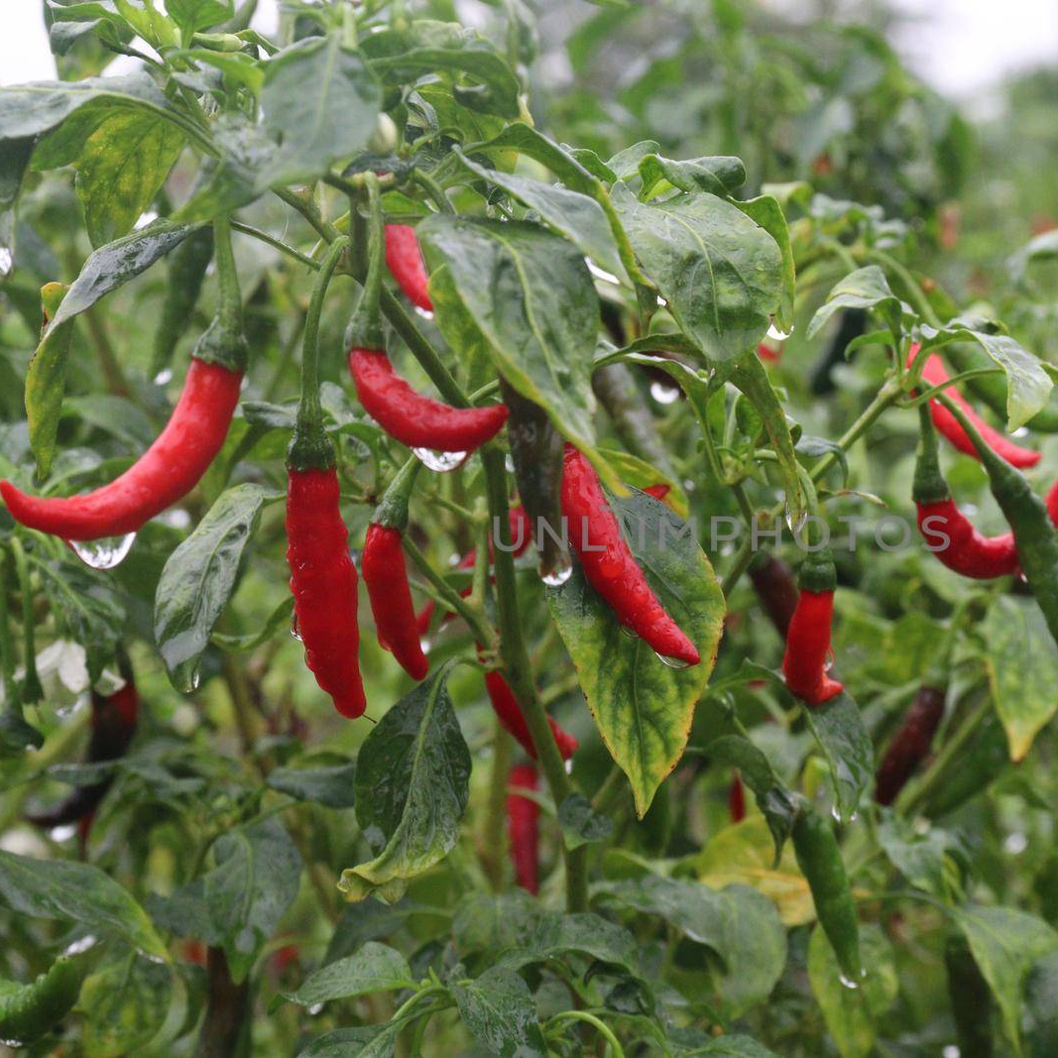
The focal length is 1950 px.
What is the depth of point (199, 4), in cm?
34.7
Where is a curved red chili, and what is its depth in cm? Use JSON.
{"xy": [168, 446], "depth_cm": 33.4}
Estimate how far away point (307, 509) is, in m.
0.34
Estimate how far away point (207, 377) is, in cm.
33.5
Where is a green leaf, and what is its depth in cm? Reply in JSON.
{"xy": [630, 663], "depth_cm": 35.8}
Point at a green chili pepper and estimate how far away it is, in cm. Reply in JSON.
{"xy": [1040, 558], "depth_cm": 40.2}
